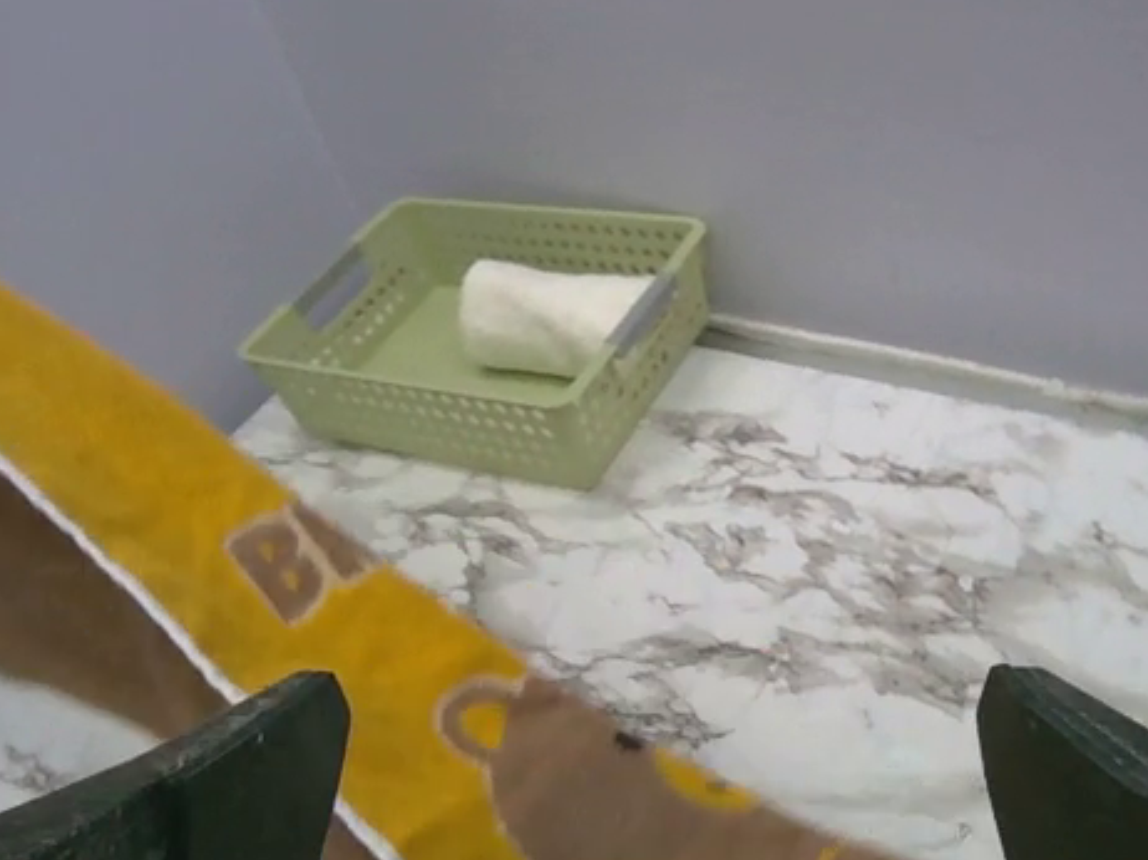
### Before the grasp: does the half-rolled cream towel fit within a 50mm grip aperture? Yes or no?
no

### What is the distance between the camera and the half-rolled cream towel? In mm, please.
The depth of the half-rolled cream towel is 761mm.

